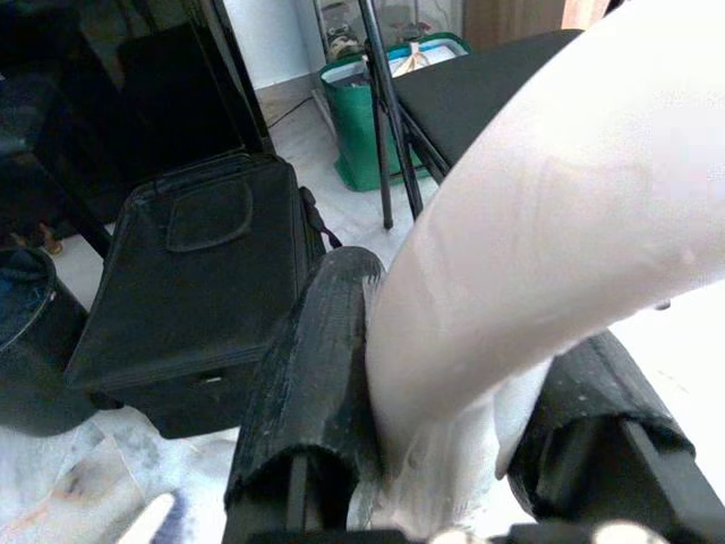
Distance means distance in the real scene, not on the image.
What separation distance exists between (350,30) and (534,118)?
4.347ft

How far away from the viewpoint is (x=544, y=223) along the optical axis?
0.061 meters

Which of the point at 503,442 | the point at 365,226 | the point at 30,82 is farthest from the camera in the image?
the point at 365,226

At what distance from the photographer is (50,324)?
765 mm

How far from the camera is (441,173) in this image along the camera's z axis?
0.609 metres

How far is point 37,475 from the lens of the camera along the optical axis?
85.3 centimetres

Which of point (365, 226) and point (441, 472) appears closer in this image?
point (441, 472)

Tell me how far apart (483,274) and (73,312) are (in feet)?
3.090

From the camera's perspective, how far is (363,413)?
0.061 m

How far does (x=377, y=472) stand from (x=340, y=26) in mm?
1338

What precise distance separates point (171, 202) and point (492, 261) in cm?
97.1

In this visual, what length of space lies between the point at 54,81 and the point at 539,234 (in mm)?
1080

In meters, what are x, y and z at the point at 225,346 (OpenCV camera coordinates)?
(-0.199, 0.118, 0.659)

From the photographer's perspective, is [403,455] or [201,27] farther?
[201,27]

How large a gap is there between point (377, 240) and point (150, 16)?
2.137 ft

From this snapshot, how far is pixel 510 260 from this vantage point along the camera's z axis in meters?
0.064

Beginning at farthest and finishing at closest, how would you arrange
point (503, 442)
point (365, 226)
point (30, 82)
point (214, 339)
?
point (365, 226), point (30, 82), point (214, 339), point (503, 442)

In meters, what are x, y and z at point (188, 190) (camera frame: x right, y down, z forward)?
(-0.364, -0.153, 0.946)

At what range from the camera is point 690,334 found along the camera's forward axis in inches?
31.95

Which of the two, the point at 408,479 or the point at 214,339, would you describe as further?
the point at 214,339

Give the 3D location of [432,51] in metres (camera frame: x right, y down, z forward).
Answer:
(0.166, -0.518, 1.109)

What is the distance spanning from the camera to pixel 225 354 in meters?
0.654

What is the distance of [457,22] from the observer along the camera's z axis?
1273 millimetres
